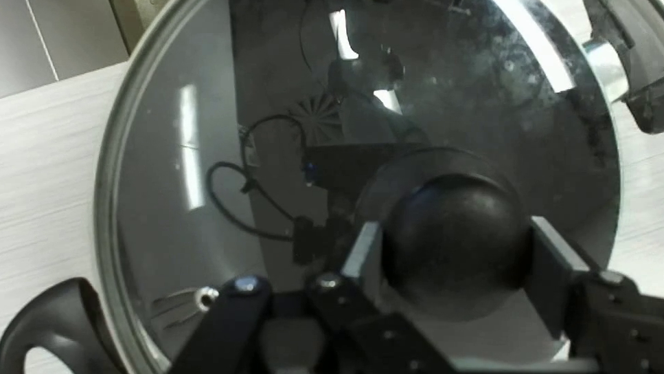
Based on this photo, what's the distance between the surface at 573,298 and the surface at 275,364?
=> 3.0 inches.
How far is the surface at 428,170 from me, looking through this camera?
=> 6.4 inches.
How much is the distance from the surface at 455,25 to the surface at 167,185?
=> 5.0 inches.
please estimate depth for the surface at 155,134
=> 7.8 inches.
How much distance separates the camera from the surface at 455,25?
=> 7.6 inches.
